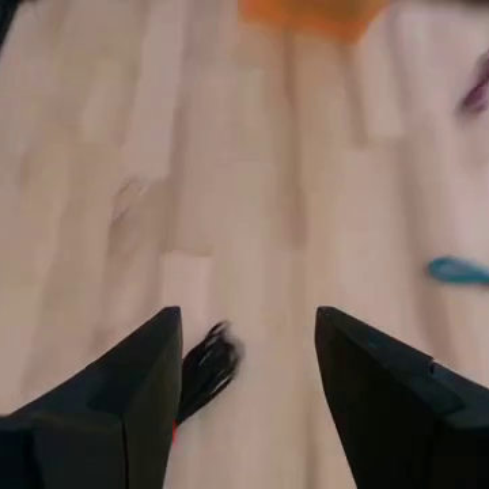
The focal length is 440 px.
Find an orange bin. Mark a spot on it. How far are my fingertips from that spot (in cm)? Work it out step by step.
Where the fingertips would meet: at (254, 323), depth ≈ 10.9 cm
Orange bin: at (338, 19), depth ≈ 54.9 cm
Ahead = object depth − fingertip depth = 54.9 − 10.9 = 44.0 cm
Right of the fingertips ≈ 14.9 cm
Down from the fingertips ≈ -30.5 cm
Distance = √(ahead² + right² + down²) = √(44.0² + 14.9² + (-30.5)²) = 55.6 cm
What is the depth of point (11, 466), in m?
0.036
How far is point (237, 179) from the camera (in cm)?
45.0
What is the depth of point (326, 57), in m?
0.562
